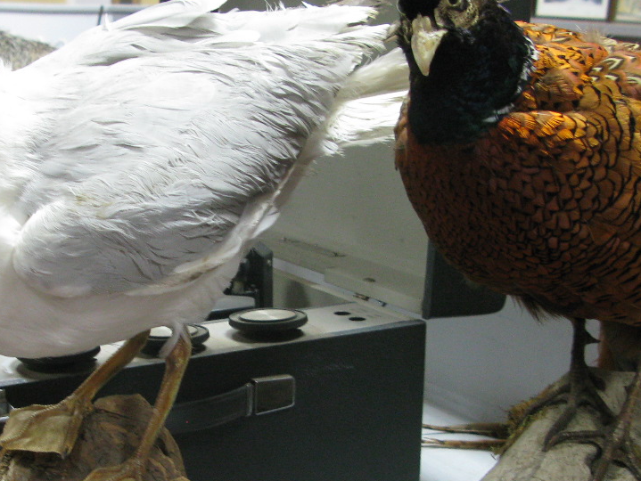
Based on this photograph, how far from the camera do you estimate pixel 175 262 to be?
31.0 inches

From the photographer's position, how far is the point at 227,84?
84cm

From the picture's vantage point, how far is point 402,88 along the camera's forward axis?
37.5 inches

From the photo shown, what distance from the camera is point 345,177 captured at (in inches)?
54.8

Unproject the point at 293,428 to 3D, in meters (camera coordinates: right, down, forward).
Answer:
(-0.03, 0.19, 1.13)

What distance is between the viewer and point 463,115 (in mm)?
764

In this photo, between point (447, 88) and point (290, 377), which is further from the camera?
point (290, 377)

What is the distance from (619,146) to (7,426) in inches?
20.6

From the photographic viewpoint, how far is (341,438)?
1.17 meters

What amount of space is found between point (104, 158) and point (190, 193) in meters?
0.06

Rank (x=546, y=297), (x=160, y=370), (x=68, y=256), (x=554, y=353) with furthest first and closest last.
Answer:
(x=554, y=353) → (x=160, y=370) → (x=546, y=297) → (x=68, y=256)

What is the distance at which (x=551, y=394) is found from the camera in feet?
3.24

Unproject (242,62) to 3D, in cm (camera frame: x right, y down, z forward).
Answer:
(-6, -13, 86)

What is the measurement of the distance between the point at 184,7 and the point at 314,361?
0.40 meters

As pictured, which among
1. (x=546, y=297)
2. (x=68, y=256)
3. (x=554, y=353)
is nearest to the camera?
(x=68, y=256)

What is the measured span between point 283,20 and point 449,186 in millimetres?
208

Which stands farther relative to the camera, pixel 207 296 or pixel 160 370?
pixel 160 370

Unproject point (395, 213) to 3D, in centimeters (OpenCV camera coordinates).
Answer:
(8, -3, 132)

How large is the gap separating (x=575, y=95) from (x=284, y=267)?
0.73 m

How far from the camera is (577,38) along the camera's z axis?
0.86 meters

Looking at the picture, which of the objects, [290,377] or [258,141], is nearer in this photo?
[258,141]

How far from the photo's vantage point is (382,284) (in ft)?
4.32

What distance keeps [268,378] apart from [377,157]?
1.13 feet
